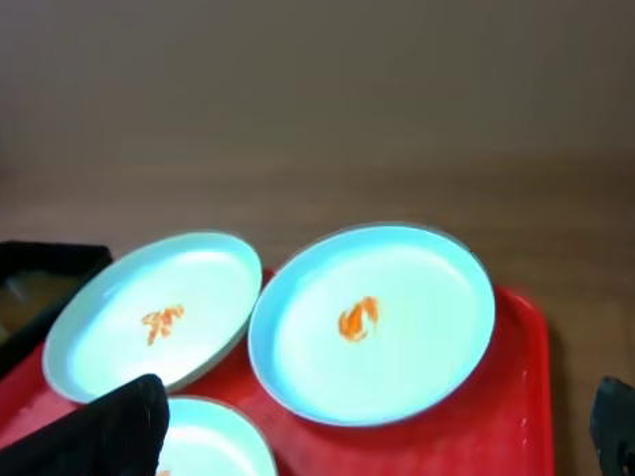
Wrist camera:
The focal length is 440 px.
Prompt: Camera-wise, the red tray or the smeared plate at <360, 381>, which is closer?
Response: The red tray

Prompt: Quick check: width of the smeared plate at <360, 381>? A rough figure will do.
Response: 0.18 m

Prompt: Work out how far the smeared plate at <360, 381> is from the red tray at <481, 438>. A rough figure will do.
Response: 0.09 m

